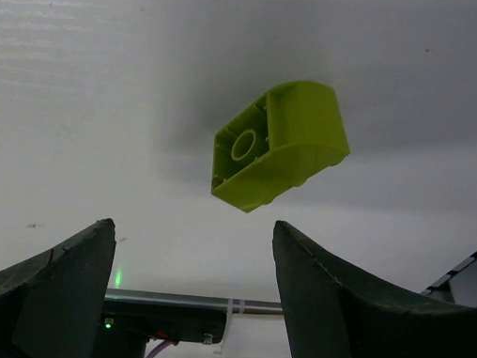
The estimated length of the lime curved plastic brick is 0.051 metres.
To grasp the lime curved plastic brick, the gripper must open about 0.035 metres.
